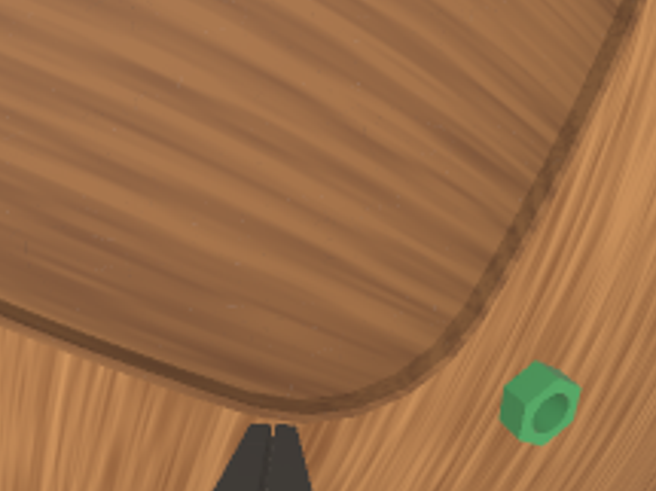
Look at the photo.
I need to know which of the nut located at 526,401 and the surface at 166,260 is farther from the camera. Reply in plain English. The more distant is the nut located at 526,401.
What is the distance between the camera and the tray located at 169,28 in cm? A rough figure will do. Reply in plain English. Roughly 10 cm.
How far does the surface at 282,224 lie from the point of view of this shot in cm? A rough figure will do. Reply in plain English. The camera is 12 cm from the surface at 282,224.
